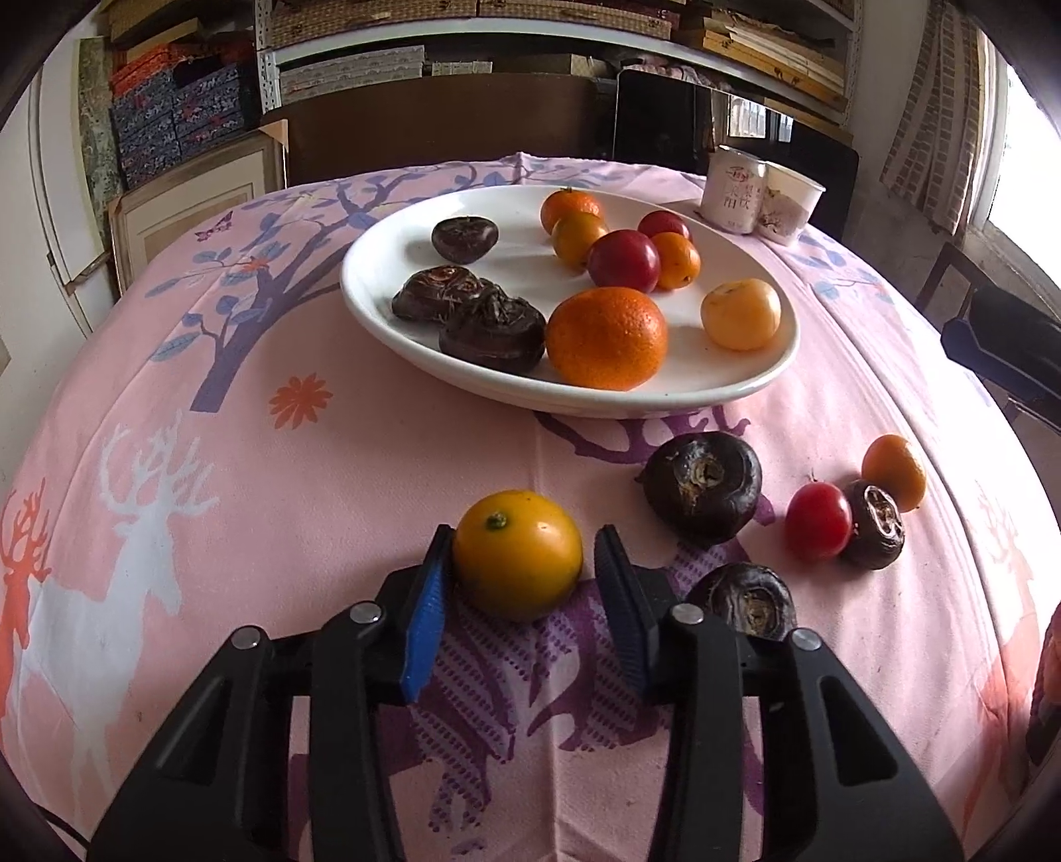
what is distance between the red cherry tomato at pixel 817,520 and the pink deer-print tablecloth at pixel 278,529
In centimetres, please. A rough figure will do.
About 20cm.
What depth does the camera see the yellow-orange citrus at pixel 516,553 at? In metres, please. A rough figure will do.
About 0.10m.
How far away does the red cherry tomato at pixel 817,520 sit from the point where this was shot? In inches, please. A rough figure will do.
About 5in.
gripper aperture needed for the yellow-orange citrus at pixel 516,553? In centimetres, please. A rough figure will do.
About 4cm.
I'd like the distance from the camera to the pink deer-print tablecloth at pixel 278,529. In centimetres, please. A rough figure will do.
About 13cm.
